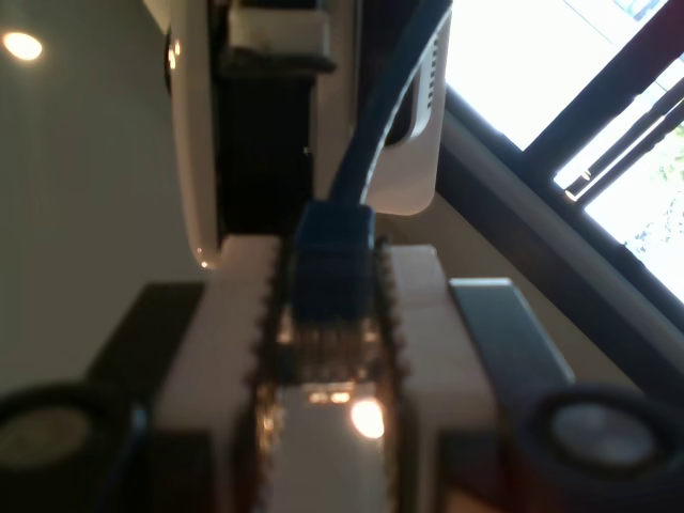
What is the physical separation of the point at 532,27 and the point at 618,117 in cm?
58.8

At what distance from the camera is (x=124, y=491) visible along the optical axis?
67mm

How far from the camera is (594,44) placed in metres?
2.994

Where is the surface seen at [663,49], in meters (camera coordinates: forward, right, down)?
(2.782, 1.373, -0.895)

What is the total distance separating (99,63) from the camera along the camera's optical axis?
323.9cm

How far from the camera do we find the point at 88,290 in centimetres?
311.3

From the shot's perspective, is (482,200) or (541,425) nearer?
(541,425)

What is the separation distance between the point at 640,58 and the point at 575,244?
0.962 m

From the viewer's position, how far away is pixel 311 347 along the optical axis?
9.8 centimetres

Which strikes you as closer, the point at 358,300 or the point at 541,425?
the point at 541,425

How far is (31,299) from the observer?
2.943m

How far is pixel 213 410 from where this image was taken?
7.7 cm

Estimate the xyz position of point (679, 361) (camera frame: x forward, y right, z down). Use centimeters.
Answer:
(330.5, 171.0, 50.8)

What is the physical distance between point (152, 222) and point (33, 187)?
577 millimetres

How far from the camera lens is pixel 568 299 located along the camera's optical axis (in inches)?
137.96

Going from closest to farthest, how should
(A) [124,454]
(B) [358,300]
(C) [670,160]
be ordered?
1. (A) [124,454]
2. (B) [358,300]
3. (C) [670,160]

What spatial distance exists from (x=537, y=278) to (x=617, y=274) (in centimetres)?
39.6
